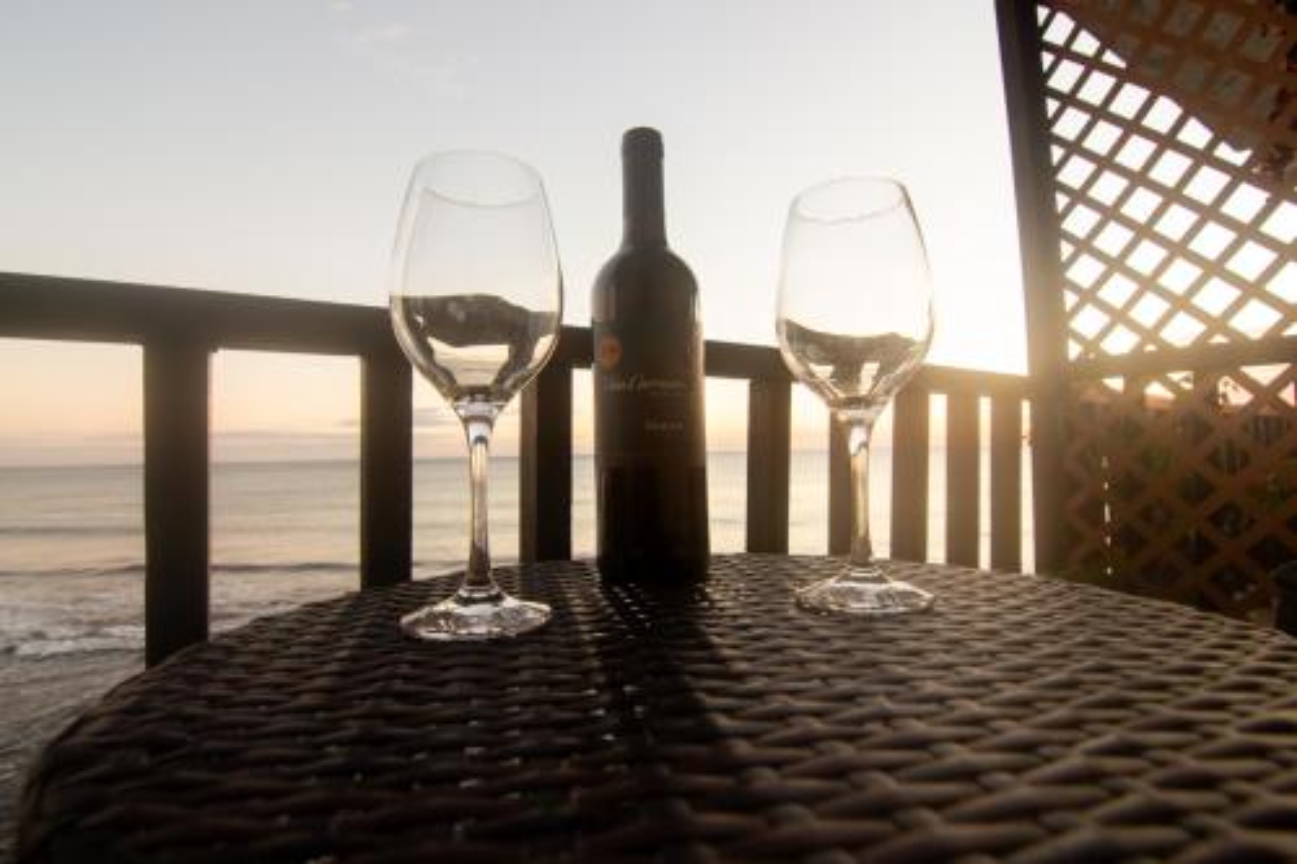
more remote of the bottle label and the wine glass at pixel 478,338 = bottle label
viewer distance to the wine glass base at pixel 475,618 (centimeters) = 50
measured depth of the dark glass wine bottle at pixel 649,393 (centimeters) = 59
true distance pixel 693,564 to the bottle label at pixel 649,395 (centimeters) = 13
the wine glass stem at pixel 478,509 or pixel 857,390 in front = wine glass stem at pixel 478,509
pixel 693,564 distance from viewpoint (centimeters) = 64
